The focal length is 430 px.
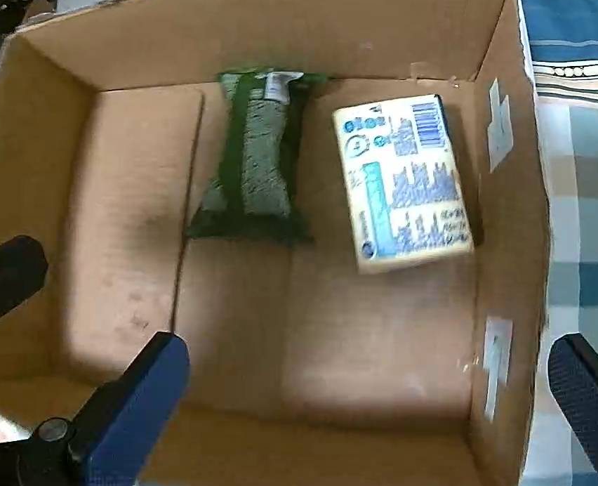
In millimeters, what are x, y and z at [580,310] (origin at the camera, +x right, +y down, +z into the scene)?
(173, 46, 227)

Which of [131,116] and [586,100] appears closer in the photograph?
[586,100]

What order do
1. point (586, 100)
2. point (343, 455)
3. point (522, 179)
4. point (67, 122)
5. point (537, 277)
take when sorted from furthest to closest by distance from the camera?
point (67, 122) > point (586, 100) > point (343, 455) > point (522, 179) > point (537, 277)

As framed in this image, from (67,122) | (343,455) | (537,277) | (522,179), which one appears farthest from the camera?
(67,122)

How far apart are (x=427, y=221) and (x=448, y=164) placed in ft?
0.108

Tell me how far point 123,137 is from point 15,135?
89mm

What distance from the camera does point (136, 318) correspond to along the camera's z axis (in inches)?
11.45

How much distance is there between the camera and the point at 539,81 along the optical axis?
0.251m

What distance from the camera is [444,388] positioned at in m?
0.239

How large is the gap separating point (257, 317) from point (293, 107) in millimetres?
134

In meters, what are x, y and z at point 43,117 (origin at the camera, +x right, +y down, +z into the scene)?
(-0.201, -0.090, 0.282)

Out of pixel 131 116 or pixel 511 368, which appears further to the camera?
pixel 131 116

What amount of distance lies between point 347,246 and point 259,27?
144 mm

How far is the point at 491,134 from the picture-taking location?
0.219 metres

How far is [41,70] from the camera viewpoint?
0.882 ft

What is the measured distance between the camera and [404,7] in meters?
0.200

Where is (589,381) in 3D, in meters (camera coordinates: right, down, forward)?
(0.064, 0.033, 0.079)

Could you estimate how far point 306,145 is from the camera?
27.9 centimetres

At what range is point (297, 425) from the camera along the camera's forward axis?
10.01 inches

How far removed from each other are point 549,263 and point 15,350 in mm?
337

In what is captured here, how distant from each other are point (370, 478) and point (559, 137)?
0.237 meters

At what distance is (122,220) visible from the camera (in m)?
0.303

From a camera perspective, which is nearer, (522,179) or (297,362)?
(522,179)
